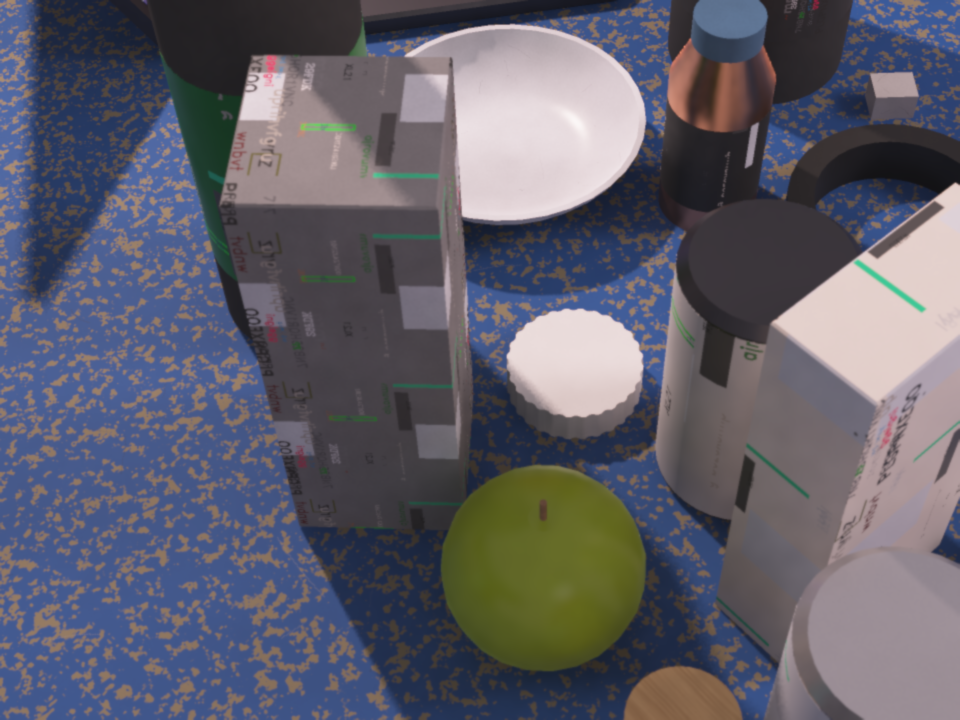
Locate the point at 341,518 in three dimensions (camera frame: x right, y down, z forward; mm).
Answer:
(-55, 63, 584)

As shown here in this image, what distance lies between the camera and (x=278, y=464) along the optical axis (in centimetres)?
61.0

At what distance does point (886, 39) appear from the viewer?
755 mm

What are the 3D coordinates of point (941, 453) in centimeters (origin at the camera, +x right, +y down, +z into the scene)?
(15.3, 3.1, 49.0)

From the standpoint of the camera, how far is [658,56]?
0.753m

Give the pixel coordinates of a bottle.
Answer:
[716,112]

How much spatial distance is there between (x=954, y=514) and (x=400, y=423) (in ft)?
0.743

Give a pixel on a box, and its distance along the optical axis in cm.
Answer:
[851,423], 42.3 cm

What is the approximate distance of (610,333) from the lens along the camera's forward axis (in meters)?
0.625

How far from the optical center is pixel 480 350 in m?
0.642

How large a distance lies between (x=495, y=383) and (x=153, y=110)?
0.244 meters

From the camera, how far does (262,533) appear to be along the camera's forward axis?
0.590m

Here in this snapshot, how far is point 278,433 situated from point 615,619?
138 mm

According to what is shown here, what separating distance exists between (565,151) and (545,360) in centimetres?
13.6

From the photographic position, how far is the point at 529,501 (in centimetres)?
51.5

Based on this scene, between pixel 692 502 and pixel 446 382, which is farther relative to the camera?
pixel 692 502

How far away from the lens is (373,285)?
1.537 feet

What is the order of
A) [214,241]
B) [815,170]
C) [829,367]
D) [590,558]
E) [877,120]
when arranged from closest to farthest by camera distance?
1. [829,367]
2. [590,558]
3. [214,241]
4. [815,170]
5. [877,120]

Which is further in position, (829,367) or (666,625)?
(666,625)
